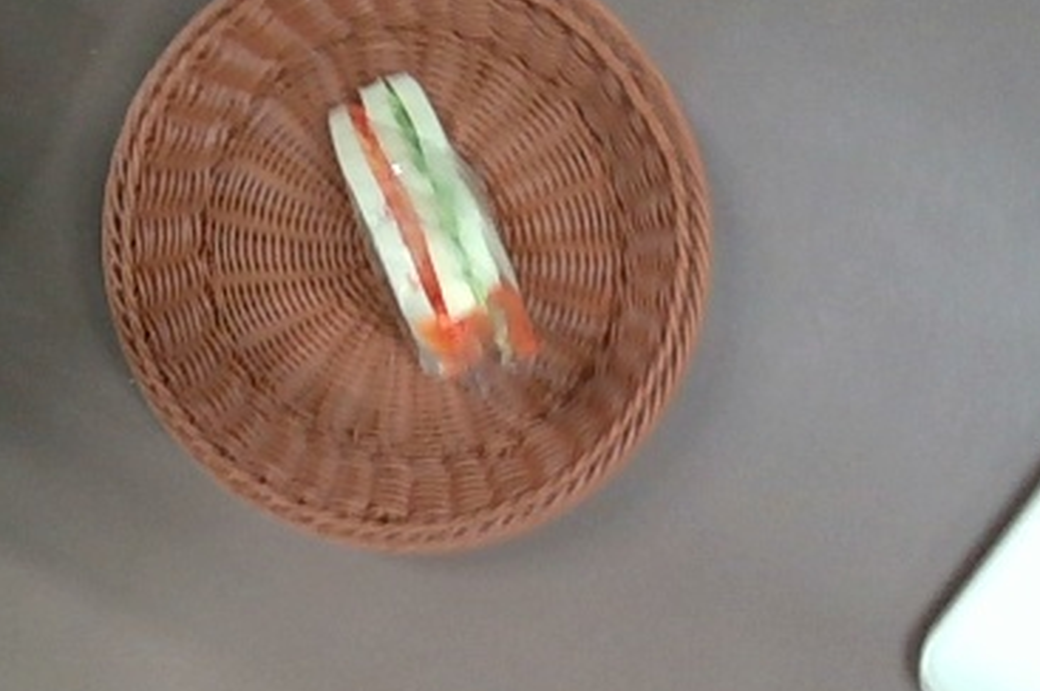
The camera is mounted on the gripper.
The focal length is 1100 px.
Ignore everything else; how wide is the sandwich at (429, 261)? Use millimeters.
51 mm
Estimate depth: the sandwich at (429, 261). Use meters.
0.471 m
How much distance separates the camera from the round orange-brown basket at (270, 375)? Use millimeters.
593 mm
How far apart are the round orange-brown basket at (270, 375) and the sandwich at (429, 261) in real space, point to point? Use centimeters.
15.6 cm
